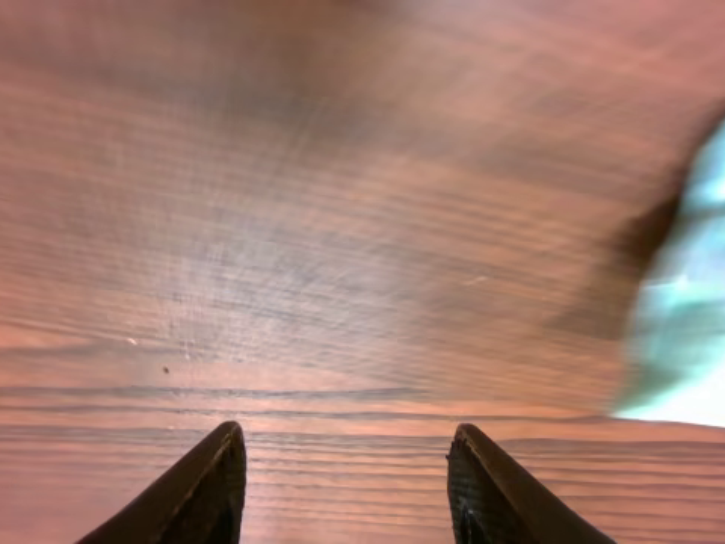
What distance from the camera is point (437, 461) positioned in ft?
0.63

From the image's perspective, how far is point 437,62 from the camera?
11.6 cm

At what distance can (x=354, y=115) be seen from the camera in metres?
0.12

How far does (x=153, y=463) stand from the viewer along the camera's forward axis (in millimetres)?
181

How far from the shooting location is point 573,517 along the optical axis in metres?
0.06

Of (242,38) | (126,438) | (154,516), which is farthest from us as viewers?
(126,438)

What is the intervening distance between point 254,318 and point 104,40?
8.3cm

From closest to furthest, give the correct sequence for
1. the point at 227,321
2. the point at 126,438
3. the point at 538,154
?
1. the point at 538,154
2. the point at 227,321
3. the point at 126,438

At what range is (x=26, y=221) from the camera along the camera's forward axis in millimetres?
128

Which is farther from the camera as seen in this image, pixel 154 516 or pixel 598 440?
pixel 598 440

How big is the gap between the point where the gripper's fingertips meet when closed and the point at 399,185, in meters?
0.07

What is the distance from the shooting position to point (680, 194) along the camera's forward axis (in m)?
0.14

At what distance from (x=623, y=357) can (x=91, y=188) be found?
0.17 meters

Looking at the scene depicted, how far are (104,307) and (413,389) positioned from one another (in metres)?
0.10

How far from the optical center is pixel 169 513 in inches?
2.37

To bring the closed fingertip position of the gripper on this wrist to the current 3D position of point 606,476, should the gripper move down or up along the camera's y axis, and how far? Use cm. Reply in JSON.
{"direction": "down", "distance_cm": 4.9}

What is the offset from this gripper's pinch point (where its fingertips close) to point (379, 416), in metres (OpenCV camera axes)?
(0.010, 0.017, 0.081)

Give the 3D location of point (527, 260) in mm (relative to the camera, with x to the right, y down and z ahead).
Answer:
(49, -3, 147)

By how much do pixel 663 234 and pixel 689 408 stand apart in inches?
3.17

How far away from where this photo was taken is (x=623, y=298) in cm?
15.6

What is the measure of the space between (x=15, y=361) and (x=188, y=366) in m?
0.06

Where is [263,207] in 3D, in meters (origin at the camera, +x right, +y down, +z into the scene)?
(-0.027, -0.017, 0.131)

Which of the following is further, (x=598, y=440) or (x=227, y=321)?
(x=598, y=440)

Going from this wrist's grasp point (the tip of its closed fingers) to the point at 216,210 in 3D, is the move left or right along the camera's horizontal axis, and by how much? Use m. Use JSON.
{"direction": "left", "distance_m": 0.036}

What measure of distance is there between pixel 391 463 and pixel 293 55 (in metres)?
0.15

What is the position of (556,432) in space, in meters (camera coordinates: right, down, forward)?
(0.073, 0.061, 0.187)

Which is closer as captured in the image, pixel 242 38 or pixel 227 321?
pixel 242 38
